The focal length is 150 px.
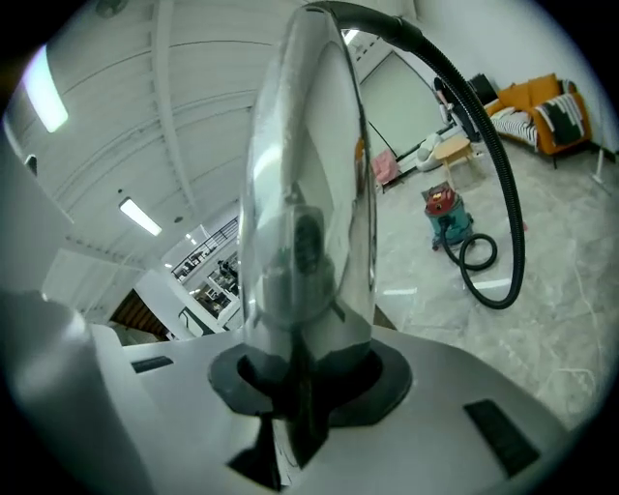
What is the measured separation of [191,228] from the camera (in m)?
3.243

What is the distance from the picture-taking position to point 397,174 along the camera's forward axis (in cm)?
306.3

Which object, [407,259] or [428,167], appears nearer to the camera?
[407,259]

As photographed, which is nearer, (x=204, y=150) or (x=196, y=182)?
(x=204, y=150)

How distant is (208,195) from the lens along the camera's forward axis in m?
2.933

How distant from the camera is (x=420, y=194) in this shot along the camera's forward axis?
77.39 inches

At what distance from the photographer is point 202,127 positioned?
57.83 inches

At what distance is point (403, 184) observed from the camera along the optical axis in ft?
9.357

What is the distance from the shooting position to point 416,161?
8.331 feet

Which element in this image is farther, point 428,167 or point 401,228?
point 428,167

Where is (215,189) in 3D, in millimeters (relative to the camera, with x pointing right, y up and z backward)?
(-2225, 1362, -2978)

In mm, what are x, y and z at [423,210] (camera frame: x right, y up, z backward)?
(1480, 493, -1620)

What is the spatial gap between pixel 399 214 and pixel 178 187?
3769mm

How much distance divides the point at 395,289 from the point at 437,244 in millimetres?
544

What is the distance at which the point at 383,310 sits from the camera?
1.034 meters

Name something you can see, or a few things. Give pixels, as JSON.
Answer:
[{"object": "wand", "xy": [305, 193]}]

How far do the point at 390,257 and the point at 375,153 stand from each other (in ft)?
11.388

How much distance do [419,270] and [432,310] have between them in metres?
0.411
